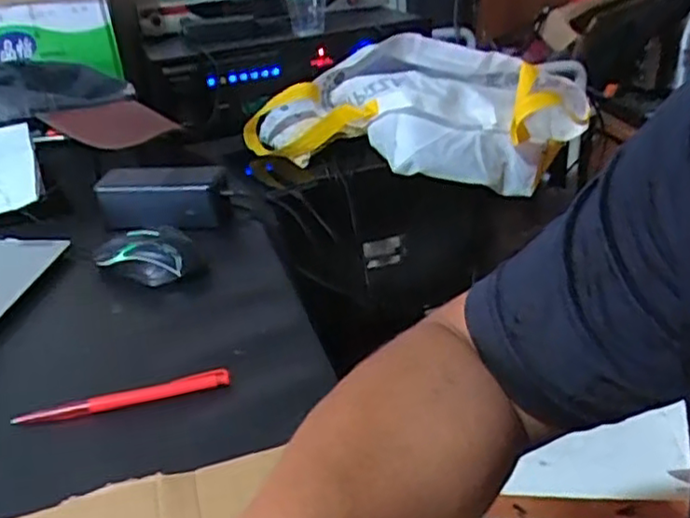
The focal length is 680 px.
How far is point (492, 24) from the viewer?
140.4cm

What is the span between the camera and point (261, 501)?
277 mm

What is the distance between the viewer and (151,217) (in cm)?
67.5

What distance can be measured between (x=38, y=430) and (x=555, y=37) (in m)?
1.05

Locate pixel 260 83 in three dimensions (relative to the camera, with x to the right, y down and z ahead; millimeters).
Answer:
(-126, -263, 1013)

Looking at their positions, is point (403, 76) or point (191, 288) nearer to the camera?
point (191, 288)

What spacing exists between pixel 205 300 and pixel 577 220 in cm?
32.9

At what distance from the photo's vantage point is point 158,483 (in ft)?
1.26

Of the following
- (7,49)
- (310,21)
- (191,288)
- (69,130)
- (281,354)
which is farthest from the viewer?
(310,21)

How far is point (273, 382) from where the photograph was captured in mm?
463

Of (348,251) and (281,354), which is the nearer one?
(281,354)

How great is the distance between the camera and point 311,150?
86.9 centimetres

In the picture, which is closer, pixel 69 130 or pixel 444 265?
pixel 69 130

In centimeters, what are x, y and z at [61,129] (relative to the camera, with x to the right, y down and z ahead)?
(-33.8, -15.5, 80.6)

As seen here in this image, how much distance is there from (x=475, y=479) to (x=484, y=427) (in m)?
0.03

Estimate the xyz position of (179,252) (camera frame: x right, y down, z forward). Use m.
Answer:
(-0.144, -0.005, 0.588)

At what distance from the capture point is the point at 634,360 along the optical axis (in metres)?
0.33

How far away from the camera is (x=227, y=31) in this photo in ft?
3.55

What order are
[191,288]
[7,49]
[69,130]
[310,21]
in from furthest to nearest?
[310,21] → [7,49] → [69,130] → [191,288]

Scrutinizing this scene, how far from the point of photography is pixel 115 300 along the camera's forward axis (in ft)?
1.87

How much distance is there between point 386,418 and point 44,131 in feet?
2.18

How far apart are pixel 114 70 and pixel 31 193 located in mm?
273

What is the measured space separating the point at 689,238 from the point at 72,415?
385 mm
